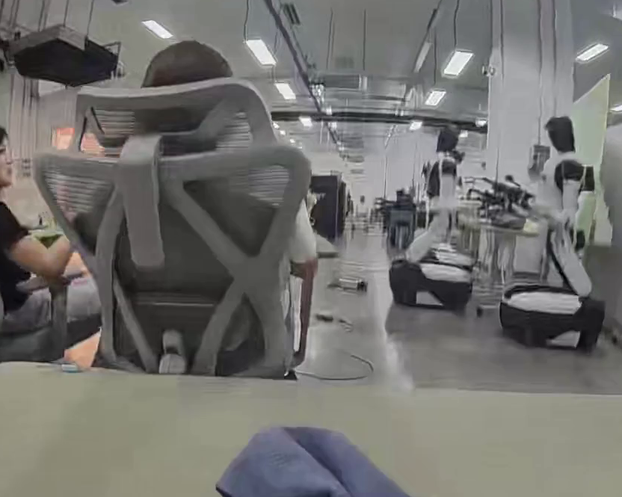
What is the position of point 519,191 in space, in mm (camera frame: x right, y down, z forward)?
(1231, -390, 2377)

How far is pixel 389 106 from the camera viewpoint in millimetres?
7284

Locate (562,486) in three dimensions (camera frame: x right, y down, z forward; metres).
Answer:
(0.329, 0.294, 0.423)

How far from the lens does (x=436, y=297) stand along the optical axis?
3.328 m

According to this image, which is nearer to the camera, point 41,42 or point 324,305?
point 324,305

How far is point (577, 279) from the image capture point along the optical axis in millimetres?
2467

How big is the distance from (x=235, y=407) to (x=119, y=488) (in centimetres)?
25.8

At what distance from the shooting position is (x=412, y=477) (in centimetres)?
46.6

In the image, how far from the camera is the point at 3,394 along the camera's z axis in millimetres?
670

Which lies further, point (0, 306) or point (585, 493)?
point (0, 306)

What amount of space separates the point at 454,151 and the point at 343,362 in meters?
2.216

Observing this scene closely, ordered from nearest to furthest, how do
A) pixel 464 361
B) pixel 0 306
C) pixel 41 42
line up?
pixel 0 306
pixel 464 361
pixel 41 42

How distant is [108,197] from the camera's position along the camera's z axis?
0.709 metres

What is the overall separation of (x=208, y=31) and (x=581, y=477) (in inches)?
289.18

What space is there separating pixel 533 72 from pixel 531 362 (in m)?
4.374

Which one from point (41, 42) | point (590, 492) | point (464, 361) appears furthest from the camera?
point (41, 42)

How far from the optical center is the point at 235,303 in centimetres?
84.5

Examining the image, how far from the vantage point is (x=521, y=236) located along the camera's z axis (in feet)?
10.507

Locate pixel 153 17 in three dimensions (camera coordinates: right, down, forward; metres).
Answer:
(-2.430, -3.700, 5.902)

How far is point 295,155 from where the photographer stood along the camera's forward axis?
0.698 m

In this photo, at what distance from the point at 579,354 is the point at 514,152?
3399 mm

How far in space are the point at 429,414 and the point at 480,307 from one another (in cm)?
291.0

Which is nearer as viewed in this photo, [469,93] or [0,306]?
[0,306]
